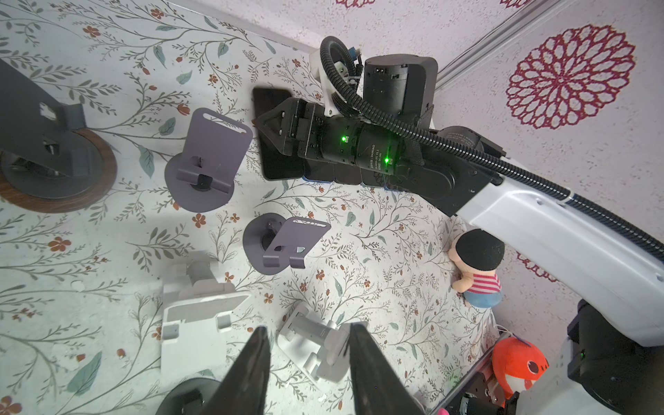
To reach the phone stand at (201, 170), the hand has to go left.
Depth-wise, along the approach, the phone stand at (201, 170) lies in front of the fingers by 19.5 cm.
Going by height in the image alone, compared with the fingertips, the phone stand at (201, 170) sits higher.
